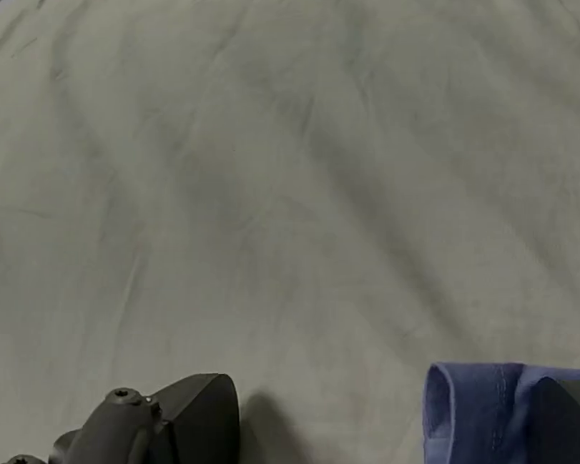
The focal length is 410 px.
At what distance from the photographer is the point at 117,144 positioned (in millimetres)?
199

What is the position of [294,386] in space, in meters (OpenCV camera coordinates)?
(0.000, 0.045, 0.116)

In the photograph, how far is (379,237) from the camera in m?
0.135

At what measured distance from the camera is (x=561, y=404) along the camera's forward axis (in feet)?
0.259

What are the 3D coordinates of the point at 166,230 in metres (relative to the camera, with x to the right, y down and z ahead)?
(-0.049, 0.000, 0.159)

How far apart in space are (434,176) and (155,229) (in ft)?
0.364

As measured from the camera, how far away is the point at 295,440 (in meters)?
0.107

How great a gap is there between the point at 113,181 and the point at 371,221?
12.3 cm

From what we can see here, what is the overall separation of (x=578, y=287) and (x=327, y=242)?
3.37 inches

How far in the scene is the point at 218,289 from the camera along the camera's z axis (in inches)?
5.51

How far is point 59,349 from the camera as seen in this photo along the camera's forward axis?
14.3 cm

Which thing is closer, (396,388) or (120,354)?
(396,388)

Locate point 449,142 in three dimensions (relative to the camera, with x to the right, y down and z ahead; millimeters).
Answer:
(62, -35, 149)

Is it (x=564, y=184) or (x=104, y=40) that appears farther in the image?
(x=104, y=40)

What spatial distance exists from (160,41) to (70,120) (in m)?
0.081

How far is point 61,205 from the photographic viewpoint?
0.611 feet

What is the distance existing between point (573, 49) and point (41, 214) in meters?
0.292

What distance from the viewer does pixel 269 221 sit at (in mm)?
149

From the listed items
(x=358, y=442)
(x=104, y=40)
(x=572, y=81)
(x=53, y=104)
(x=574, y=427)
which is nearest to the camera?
(x=574, y=427)

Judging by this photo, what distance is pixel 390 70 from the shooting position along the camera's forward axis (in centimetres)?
18.2

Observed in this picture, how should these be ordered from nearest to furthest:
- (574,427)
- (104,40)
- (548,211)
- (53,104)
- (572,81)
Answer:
(574,427), (548,211), (572,81), (53,104), (104,40)

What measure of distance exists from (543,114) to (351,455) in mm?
153

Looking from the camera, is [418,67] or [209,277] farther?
[418,67]
